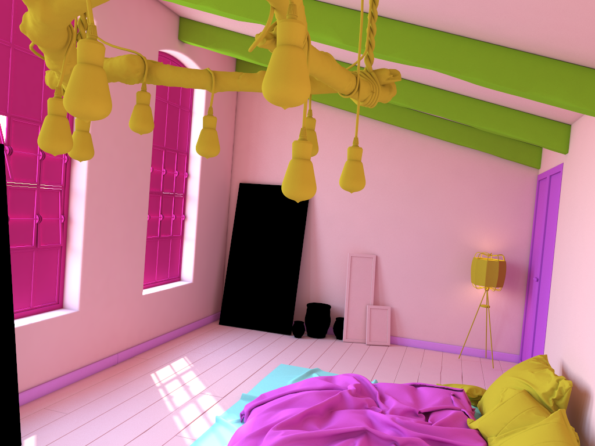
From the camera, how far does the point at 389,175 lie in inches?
296

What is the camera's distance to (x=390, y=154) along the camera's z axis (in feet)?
24.6

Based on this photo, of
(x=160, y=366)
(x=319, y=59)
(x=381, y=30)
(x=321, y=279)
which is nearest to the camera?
(x=319, y=59)

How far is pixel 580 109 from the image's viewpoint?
11.5 feet

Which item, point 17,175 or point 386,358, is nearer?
point 17,175

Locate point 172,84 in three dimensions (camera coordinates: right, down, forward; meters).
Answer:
(-0.53, -0.61, 2.18)

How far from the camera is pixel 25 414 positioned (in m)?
4.29

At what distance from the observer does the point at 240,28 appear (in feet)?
19.3

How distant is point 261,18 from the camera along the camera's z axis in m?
4.13

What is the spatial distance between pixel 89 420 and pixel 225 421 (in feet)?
3.70

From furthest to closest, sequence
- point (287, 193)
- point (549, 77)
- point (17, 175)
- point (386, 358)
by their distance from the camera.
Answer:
point (386, 358)
point (17, 175)
point (549, 77)
point (287, 193)

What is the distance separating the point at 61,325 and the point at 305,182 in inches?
167

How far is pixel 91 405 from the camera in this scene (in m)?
4.59

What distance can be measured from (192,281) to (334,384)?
3.49 m

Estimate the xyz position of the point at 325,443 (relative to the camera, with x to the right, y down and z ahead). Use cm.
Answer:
(18, 141, 337)

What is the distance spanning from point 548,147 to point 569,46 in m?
2.16

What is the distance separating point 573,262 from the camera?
14.7 feet

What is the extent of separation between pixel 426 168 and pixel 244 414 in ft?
14.7

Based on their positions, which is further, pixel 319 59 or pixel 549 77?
pixel 549 77

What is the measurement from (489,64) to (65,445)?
416cm

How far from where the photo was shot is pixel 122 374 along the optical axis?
5.43 meters

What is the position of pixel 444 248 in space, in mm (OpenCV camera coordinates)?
(2083, 274, 7317)

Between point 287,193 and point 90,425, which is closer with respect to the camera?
point 287,193
